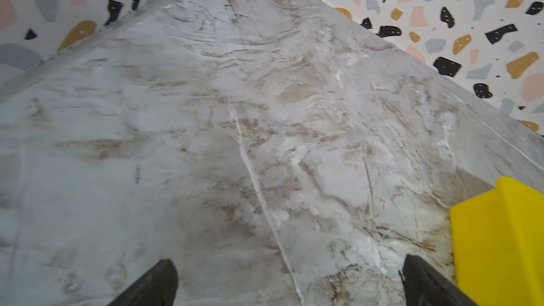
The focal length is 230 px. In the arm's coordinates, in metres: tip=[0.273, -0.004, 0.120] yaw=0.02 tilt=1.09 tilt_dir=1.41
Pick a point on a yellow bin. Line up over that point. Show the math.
Yellow bin: pixel (539, 262)
Spot straight below the gripper: (241, 291)
Error right in the picture ≈ 0.246 m
Error up in the picture ≈ 0.018 m
Picture right, in the arm's axes = (cos(yaw), sin(yaw)) = (cos(0.02), sin(0.02)) = (1.000, 0.020)
Picture up, in the arm's axes = (-sin(yaw), cos(yaw)) = (-0.020, 1.000)
Move = error right · picture right + error up · picture up = 0.246 · (1.000, 0.020) + 0.018 · (-0.020, 1.000) = (0.246, 0.023) m
New position = tip + move = (0.273, -0.004) + (0.246, 0.023) = (0.519, 0.019) m
Length of the move = √(0.246² + 0.023²) = 0.247 m
Lined up before the move (within 0.02 m)? 0.247 ≥ 0.02, so no
